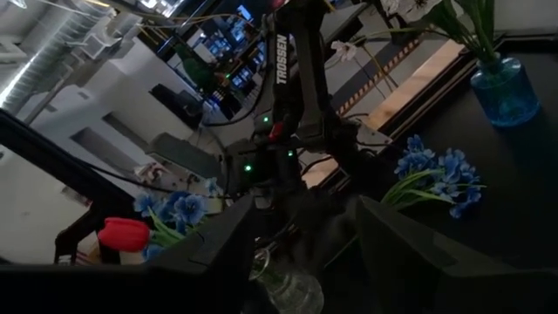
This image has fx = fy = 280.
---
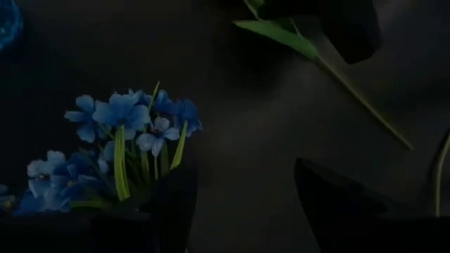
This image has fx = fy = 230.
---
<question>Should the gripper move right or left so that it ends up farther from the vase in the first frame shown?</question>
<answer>left</answer>
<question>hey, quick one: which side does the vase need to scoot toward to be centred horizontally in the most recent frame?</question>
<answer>right</answer>
